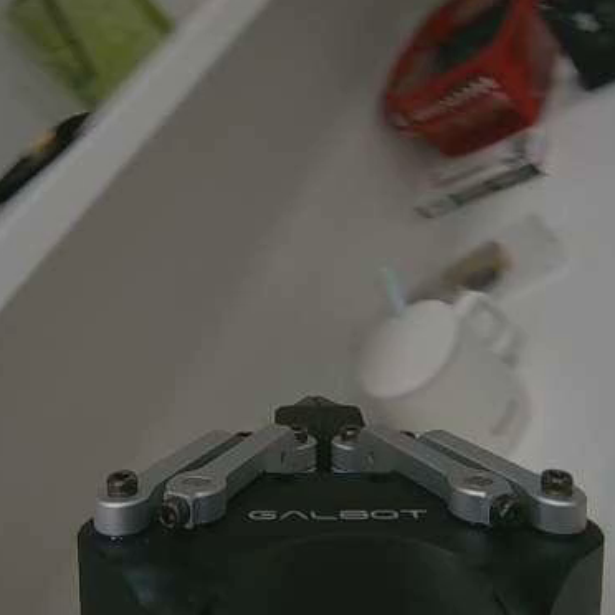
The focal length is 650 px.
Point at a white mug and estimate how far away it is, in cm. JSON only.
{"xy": [437, 369], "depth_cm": 40.8}
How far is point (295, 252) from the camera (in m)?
0.649
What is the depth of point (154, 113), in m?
0.286
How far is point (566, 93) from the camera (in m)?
0.728
